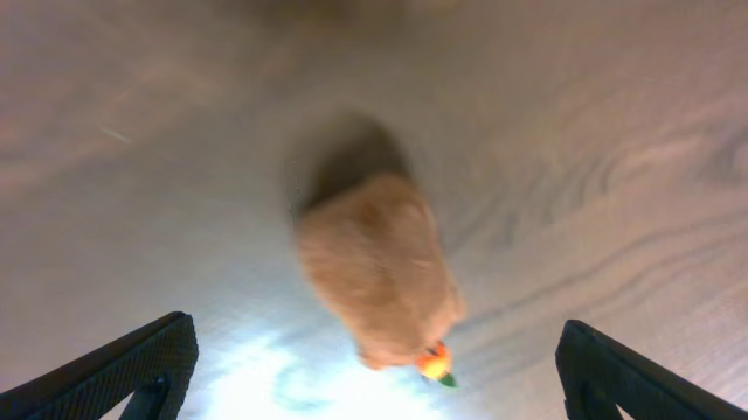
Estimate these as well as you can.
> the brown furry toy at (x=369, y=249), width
Close to 0.065 meters.
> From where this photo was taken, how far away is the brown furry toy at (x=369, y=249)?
Maybe 0.181 meters.
